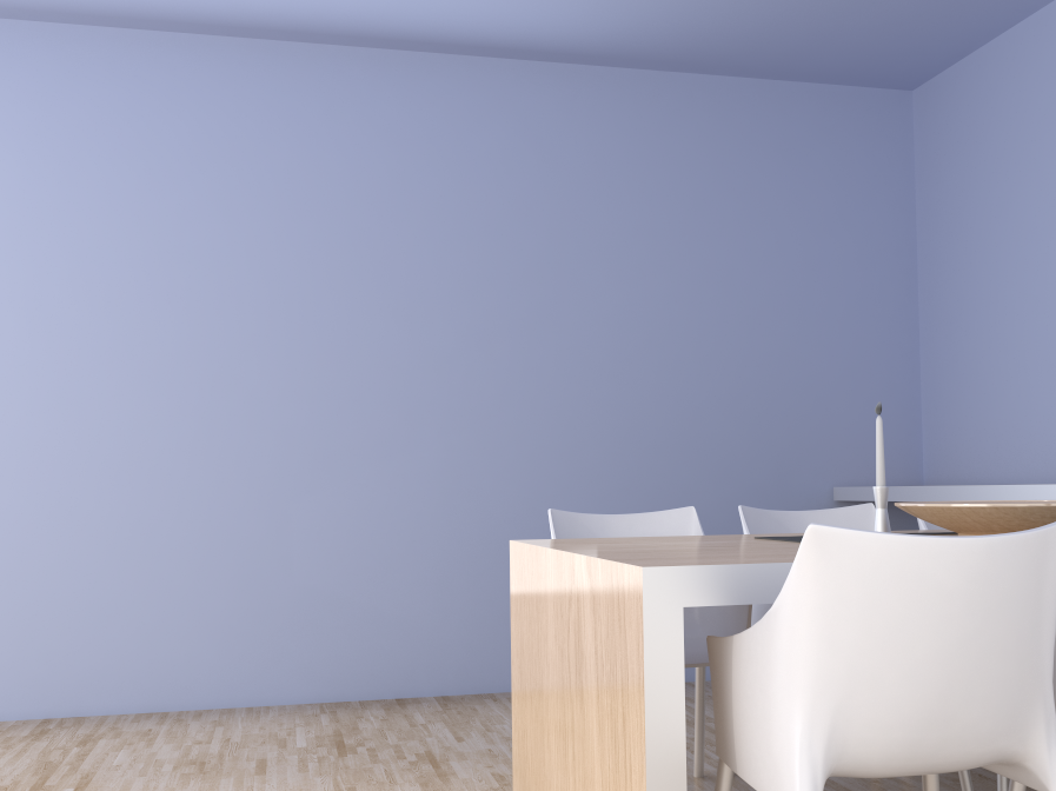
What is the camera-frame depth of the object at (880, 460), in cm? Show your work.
Edges: (879, 403), (882, 532)
Physical size across the line of sight ≈ 33.9 cm
Size in the image = sqrt((882 - 879)^2 + (532 - 403)^2) = 129 px
Focal length ≈ 1040 px
Depth = focal length * physical size / size in the image = 1040 * 33.9 / 129 = 273.3 cm
